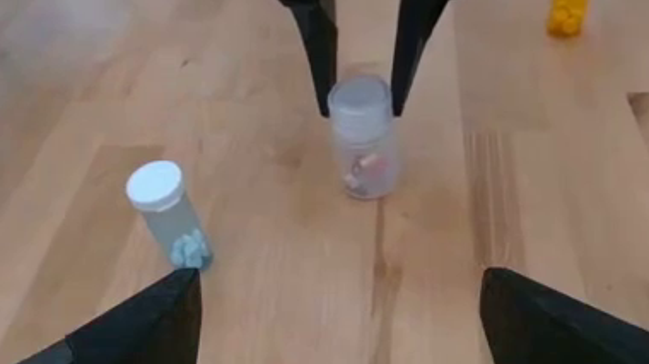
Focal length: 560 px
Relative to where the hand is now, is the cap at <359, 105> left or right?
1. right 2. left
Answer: 1
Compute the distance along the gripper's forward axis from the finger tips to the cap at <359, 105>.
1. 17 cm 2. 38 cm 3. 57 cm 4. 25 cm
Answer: 1
